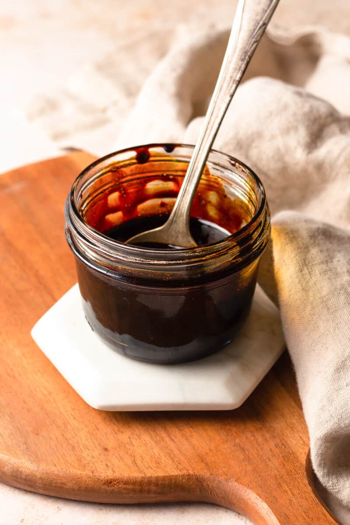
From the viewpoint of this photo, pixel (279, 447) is thirty-six centimetres away.
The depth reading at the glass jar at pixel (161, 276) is thirty-four centimetres.
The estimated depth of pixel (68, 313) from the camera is forty centimetres.
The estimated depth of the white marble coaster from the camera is thirty-seven centimetres.
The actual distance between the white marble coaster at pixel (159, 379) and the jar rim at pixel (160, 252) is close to six centimetres.
